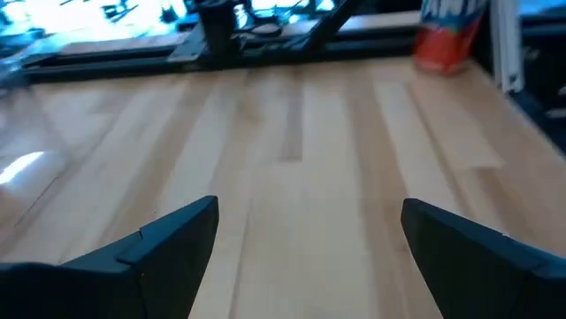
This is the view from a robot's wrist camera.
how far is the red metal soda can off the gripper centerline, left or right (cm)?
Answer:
right: 17.2 centimetres
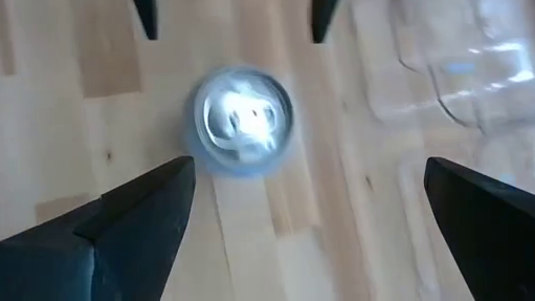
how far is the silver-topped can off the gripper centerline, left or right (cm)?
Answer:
left: 3.2 centimetres
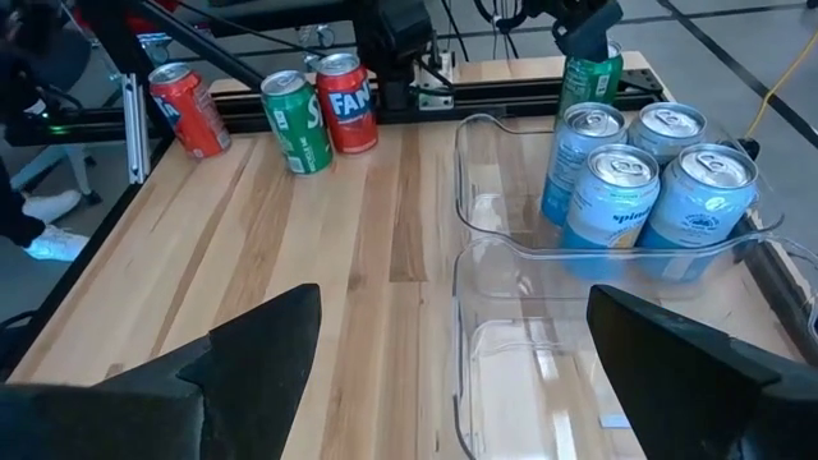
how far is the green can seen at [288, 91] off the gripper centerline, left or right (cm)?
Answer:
left: 16.1 centimetres
